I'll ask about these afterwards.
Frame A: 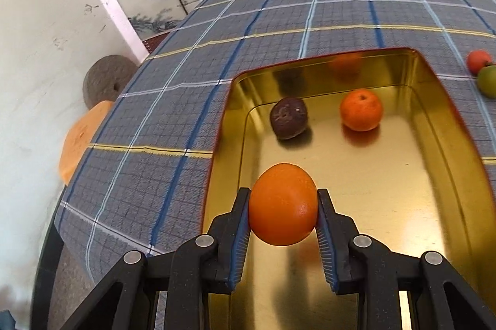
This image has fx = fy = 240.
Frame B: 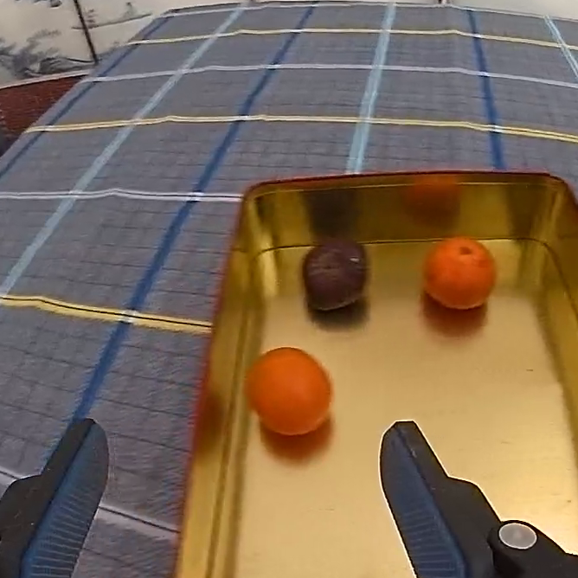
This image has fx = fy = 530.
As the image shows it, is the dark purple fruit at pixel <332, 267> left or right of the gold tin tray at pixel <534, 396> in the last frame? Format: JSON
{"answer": "left"}
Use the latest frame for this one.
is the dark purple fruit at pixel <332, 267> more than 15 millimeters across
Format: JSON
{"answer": true}
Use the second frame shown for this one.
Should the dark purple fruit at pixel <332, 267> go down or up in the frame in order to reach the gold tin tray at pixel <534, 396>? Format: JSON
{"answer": "down"}
